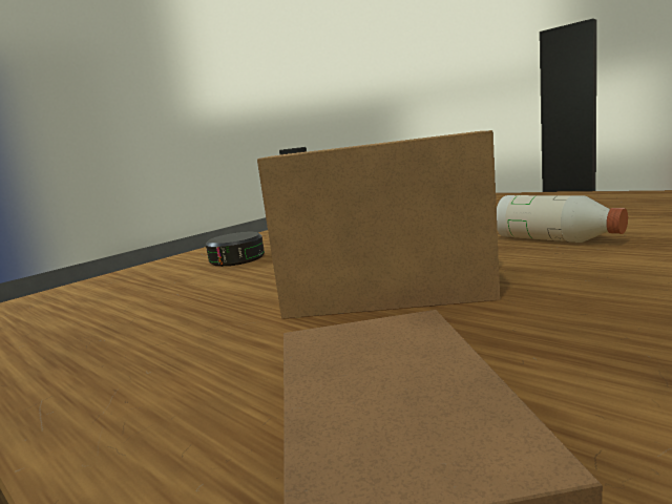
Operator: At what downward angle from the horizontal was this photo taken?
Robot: 13°
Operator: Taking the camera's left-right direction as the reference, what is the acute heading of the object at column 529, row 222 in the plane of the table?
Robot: 49°
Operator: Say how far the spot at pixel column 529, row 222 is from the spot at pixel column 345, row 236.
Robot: 297 mm
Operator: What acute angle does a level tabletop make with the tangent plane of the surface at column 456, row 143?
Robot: 90°
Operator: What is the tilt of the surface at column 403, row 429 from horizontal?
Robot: 0°
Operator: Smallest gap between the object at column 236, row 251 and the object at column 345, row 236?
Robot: 207 mm
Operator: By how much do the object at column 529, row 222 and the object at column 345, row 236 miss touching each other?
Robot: 161 mm
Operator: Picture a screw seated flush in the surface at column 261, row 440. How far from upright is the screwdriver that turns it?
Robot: 0°
